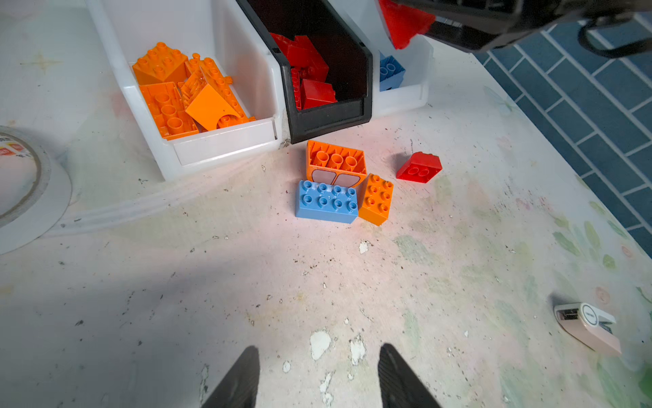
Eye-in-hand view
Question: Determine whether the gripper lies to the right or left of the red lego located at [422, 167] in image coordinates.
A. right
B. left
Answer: B.

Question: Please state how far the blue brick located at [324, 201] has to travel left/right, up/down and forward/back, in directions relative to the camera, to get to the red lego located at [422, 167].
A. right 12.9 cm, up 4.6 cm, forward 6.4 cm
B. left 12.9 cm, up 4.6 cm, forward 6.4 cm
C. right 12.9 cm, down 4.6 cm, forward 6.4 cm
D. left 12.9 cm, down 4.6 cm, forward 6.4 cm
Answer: A.

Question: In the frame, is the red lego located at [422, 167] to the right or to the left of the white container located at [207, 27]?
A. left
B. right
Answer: B.

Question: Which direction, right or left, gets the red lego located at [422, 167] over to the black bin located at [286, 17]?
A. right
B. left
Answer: B.

